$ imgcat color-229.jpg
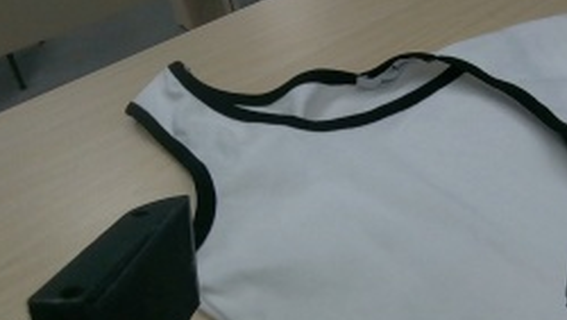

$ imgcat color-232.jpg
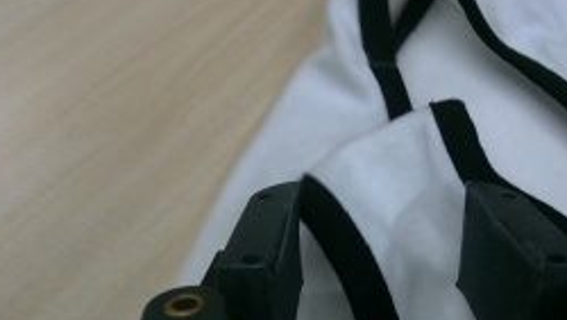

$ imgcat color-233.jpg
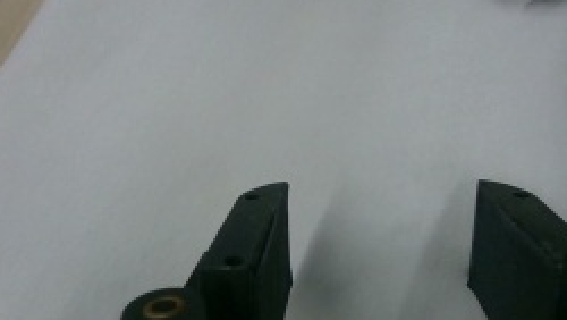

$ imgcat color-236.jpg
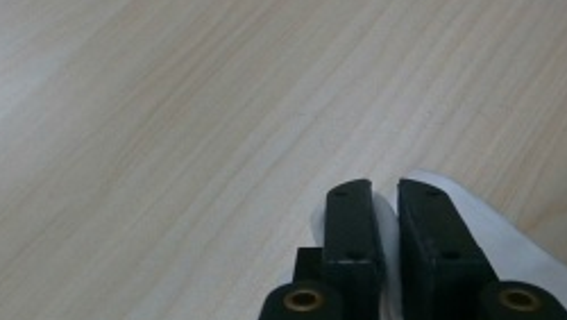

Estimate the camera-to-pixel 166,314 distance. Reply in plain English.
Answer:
It's 20.2 cm away.
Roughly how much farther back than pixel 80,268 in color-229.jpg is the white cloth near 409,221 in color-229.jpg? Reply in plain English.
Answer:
Looks like 15.3 cm.
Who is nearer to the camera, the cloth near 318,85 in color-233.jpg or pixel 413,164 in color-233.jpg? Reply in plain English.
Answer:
Pixel 413,164 in color-233.jpg, I think.
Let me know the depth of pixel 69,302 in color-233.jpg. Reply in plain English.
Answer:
Depth: 12.1 cm.
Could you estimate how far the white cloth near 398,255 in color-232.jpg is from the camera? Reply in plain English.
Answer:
I'd say 10.3 cm.
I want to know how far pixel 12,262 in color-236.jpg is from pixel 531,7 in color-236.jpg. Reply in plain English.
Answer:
Around 26.9 cm, point to point.
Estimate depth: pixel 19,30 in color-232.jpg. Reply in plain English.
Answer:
That's 17.3 cm.
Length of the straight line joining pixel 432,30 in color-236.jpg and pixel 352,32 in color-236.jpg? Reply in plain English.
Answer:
Around 3.9 cm, point to point.
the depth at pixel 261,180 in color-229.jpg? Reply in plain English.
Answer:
It's 27.1 cm away.
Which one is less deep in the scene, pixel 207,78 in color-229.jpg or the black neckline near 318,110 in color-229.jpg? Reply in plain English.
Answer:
Pretty sure it's the black neckline near 318,110 in color-229.jpg.
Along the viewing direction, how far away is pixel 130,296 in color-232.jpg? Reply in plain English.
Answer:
Approximately 12.1 cm.
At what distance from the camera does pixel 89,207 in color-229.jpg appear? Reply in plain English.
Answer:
Pixel 89,207 in color-229.jpg sits about 28.4 cm away.
